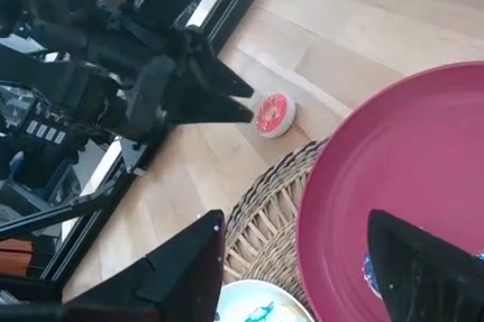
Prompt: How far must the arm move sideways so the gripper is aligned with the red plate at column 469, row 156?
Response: 116 mm right

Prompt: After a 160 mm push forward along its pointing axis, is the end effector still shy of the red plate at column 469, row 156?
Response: no

